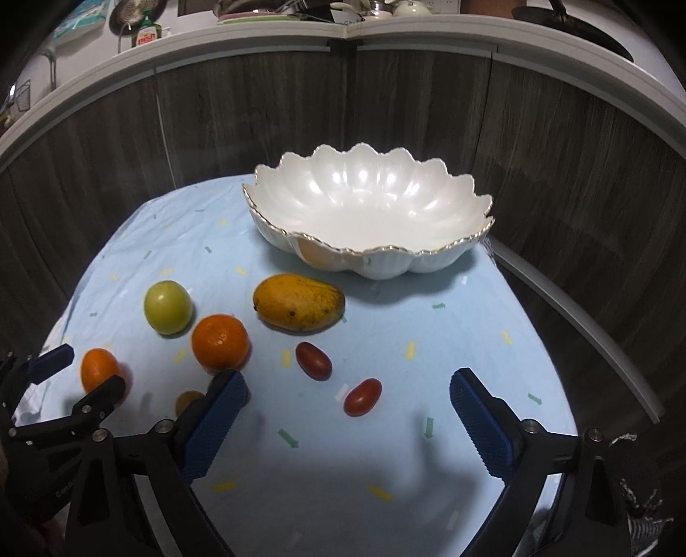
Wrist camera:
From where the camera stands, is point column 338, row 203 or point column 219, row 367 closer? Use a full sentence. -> Of point column 338, row 203 and point column 219, row 367, nearest the camera position is point column 219, row 367.
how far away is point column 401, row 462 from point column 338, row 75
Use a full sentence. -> The direct distance between point column 338, row 75 and point column 401, row 462 works out to 73.6 cm.
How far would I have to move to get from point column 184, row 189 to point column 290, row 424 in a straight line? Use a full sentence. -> Point column 290, row 424 lies at a distance from point column 184, row 189 of about 47.9 cm.
